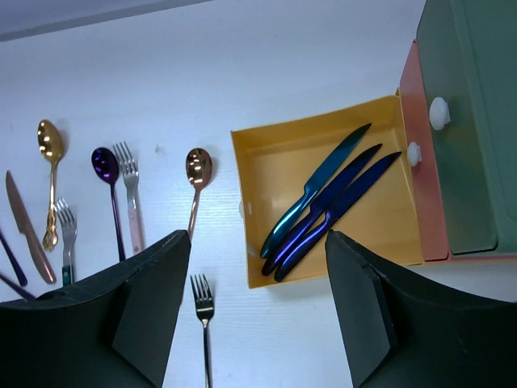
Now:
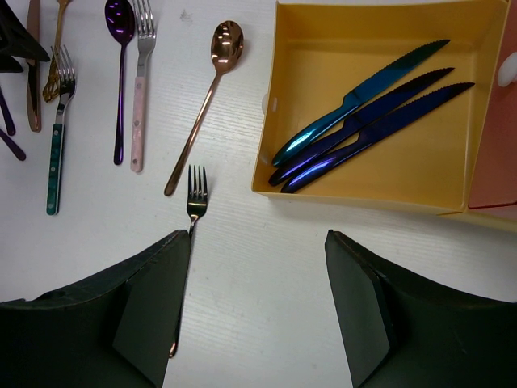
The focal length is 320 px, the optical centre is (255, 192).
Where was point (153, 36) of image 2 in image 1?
[136, 173]
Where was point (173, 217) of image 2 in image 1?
[186, 325]
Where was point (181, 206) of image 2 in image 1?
[191, 313]
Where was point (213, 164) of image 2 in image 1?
[210, 269]
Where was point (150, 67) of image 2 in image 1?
[138, 198]
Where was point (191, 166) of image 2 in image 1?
[192, 274]
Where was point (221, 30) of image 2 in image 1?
[192, 157]
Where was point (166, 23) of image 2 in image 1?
[144, 158]
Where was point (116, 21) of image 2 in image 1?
[103, 168]
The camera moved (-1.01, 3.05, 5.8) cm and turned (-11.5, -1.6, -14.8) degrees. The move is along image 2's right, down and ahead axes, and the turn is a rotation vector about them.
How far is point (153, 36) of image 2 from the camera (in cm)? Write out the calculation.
In image 1: (136, 173)
Lens distortion: small
Without the rotation = (136, 173) rotated by (11.5, 1.6, 14.8) degrees = (159, 78)
Disparity in y = 78 - 36 = 42 px
Pixels from centre = 78 - 192 = -114 px
Depth = (focal length × move down - pixels from centre × move ahead) / disparity = (320 × 3.05 - (-114) × 5.8) / 42 = (976 - (-661.2)) / 42 = 1637.2 / 42 = 39.0 cm
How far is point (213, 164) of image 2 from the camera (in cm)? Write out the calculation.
In image 1: (210, 269)
Lens distortion: small
Without the rotation = (210, 269) rotated by (11.5, 1.6, 14.8) degrees = (210, 191)
Disparity in y = 191 - 164 = 27 px
Pixels from centre = 191 - 192 = -1 px
Depth = (focal length × move down - pixels from centre × move ahead) / disparity = (320 × 3.05 - (-1) × 5.8) / 27 = (976 - (-5.8)) / 27 = 981.8 / 27 = 36.4 cm
